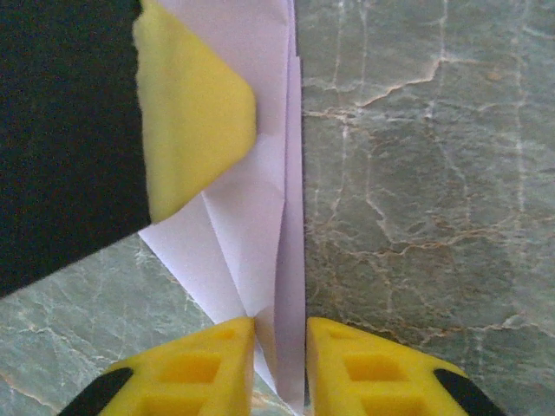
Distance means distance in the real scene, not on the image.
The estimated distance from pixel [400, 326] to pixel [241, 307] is 4.4 cm.
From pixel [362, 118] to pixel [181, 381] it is 7.1 cm.
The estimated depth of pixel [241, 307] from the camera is 9.9 cm.
